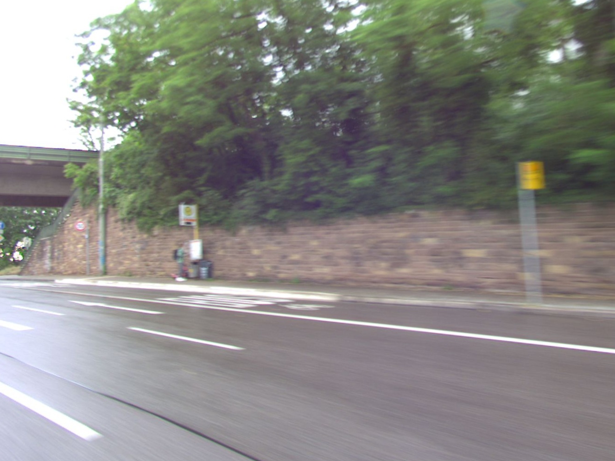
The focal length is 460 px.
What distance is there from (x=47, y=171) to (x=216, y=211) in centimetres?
2239

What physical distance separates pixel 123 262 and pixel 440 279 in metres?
19.3

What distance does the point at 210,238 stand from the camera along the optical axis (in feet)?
71.0

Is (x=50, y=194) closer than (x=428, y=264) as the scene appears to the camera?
No

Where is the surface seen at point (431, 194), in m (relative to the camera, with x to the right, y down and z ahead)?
(3.79, -1.07, 14.00)

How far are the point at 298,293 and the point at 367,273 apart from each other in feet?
8.93

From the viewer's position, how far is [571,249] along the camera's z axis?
11.6m

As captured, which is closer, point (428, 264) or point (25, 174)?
point (428, 264)

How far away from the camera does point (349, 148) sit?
58.0 ft

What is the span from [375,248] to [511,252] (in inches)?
176

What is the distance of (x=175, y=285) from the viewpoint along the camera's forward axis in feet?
61.6

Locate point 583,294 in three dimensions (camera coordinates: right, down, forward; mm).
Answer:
(6794, 1539, 11047)

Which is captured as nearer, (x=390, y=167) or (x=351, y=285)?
(x=351, y=285)

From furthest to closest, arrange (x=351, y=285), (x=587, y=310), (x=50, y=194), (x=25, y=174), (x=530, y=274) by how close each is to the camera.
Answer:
1. (x=50, y=194)
2. (x=25, y=174)
3. (x=351, y=285)
4. (x=530, y=274)
5. (x=587, y=310)

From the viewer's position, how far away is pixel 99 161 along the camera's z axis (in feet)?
113

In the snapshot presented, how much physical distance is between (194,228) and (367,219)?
9.99 m

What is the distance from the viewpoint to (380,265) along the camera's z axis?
15.4 m

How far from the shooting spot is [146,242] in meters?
25.2

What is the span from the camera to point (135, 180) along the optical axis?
27.5 metres

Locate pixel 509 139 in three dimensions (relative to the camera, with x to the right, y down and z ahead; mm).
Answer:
(6114, -2681, 13734)

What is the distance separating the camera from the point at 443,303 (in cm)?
1109

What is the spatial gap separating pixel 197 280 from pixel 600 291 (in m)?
14.7

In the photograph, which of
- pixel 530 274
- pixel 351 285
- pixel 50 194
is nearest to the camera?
pixel 530 274
